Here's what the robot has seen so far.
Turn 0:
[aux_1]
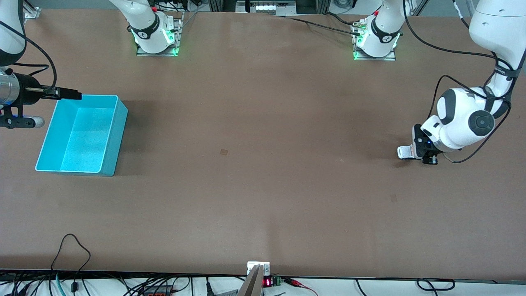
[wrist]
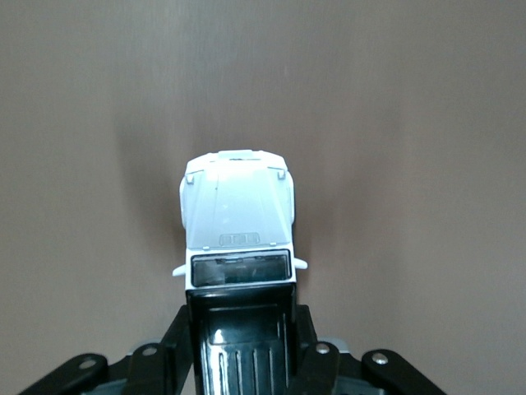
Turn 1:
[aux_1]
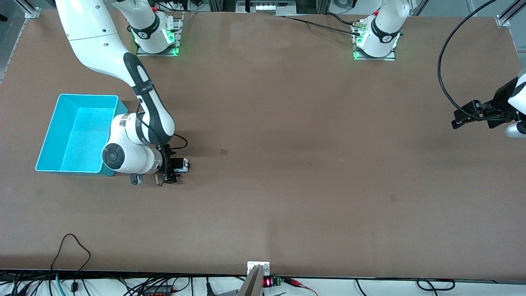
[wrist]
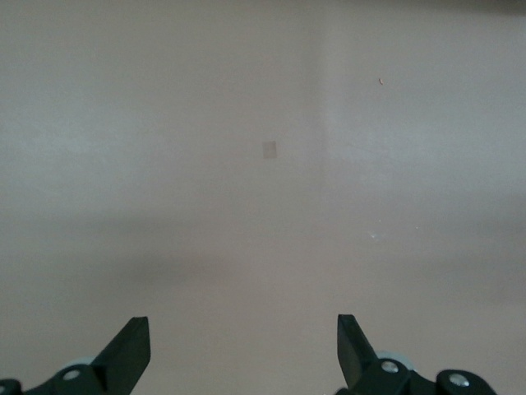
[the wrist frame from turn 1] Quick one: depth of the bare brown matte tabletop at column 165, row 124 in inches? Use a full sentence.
Along the camera's viewing axis, the bare brown matte tabletop at column 165, row 124 is 22.1 inches out.
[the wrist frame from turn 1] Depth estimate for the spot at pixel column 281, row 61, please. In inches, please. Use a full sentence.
The z-distance from the camera to the spot at pixel column 281, row 61 is 21.9 inches.
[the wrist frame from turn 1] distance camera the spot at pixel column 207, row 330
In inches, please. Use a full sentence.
The range from the camera to the spot at pixel column 207, row 330 is 23.4 inches.
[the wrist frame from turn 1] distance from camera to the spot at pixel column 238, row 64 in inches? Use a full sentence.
Along the camera's viewing axis, the spot at pixel column 238, row 64 is 21.8 inches out.
